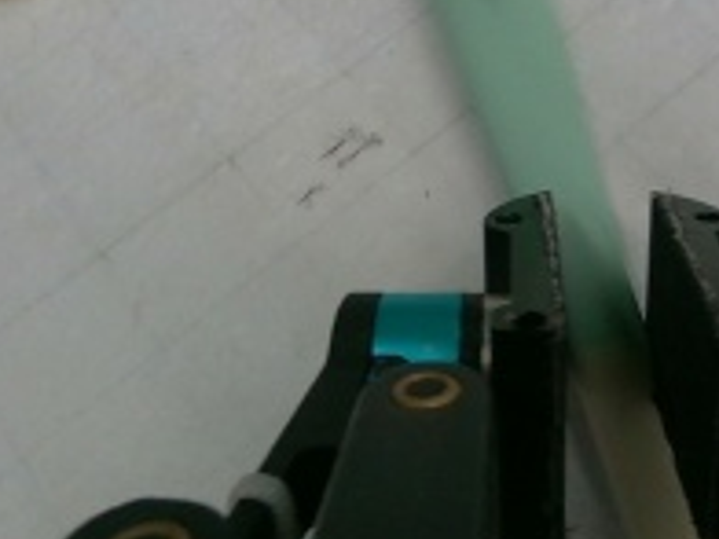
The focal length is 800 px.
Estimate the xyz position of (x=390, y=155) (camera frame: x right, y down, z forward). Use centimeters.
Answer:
(0.5, -1.8, 12.4)

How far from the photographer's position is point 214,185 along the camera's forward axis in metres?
0.13

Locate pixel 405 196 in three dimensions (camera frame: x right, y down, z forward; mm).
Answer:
(7, -11, 121)

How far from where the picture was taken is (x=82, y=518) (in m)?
0.12

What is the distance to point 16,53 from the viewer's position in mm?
151

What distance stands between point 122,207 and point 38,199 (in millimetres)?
15

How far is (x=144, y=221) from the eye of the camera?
132 mm

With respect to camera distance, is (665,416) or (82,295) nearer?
(665,416)

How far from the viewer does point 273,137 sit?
0.13 m

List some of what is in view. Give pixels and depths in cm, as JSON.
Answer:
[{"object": "utensil", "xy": [515, 71], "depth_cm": 12.2}]

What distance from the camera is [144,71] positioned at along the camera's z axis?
0.465 feet

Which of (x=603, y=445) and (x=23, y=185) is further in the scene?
(x=23, y=185)

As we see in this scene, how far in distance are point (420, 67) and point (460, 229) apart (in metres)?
0.03

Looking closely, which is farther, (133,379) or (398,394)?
(133,379)

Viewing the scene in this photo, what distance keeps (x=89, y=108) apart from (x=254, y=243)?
40 mm

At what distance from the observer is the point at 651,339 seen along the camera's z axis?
0.289 feet

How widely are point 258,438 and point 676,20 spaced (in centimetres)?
8.9

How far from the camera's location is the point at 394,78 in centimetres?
12.8
